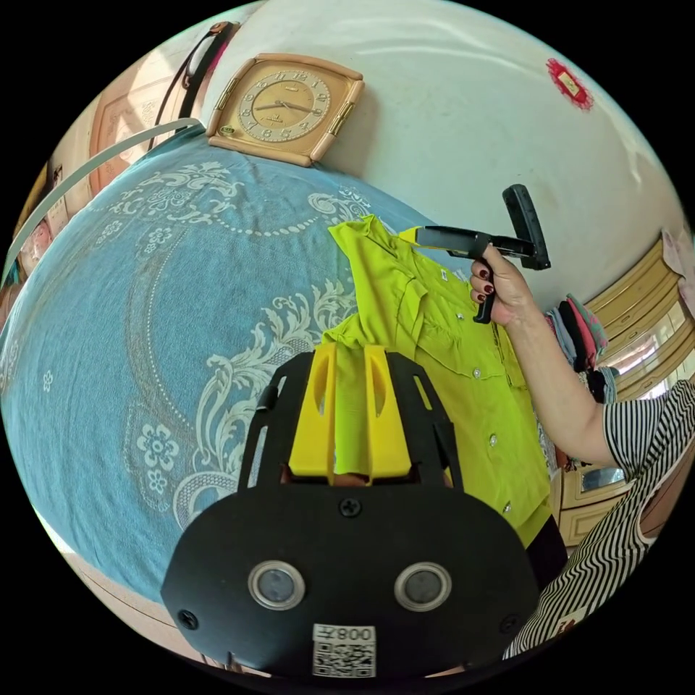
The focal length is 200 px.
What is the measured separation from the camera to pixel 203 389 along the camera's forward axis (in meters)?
0.255

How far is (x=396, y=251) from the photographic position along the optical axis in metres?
0.640

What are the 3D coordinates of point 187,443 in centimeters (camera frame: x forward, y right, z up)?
(21.1, -22.5, -12.8)

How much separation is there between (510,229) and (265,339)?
1810 mm

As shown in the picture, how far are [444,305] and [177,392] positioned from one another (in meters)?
0.764

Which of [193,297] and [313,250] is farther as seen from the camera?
[313,250]

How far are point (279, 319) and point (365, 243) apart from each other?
0.342 metres

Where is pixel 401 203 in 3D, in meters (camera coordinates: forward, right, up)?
(0.987, 0.312, 0.871)

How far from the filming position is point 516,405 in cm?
64.6

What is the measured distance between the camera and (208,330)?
0.293 m

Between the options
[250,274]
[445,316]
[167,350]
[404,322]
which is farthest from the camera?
[445,316]

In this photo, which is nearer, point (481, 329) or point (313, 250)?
point (313, 250)

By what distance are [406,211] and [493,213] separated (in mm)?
710

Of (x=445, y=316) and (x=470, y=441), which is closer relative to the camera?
(x=470, y=441)

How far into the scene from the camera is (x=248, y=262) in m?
0.386

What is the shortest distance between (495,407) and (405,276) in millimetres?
529

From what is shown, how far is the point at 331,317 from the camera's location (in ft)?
1.399

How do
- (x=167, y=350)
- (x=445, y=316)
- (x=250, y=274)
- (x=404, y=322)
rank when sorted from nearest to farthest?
(x=167, y=350), (x=250, y=274), (x=404, y=322), (x=445, y=316)

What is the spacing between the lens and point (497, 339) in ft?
2.543

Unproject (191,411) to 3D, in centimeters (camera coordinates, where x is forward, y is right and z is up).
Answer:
(23.3, -22.7, -8.6)

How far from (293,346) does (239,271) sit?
201 mm

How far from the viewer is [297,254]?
18.01 inches

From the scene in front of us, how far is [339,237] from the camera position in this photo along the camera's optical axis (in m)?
0.517
